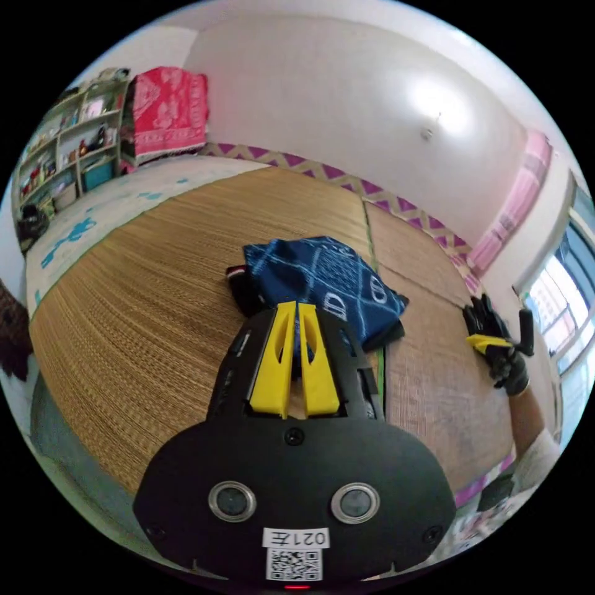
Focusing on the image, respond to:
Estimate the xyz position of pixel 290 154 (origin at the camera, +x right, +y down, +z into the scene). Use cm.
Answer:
(-10.0, -144.9, 133.0)

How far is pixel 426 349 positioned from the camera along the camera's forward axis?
451 millimetres

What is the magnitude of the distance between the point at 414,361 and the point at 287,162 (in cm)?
190.0

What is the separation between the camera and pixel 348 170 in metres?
1.349

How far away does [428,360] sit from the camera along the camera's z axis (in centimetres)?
42.8

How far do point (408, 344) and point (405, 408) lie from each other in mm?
191

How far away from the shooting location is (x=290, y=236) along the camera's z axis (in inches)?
23.80

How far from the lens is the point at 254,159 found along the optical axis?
1409mm

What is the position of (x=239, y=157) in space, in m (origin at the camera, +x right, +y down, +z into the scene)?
(-0.647, -1.544, 1.394)

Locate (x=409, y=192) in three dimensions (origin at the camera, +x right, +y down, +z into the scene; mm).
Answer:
(1079, -1091, 1312)

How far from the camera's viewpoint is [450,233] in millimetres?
1418

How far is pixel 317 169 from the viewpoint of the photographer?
55.33 inches

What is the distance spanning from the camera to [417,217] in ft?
4.779

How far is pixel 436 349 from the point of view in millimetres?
464
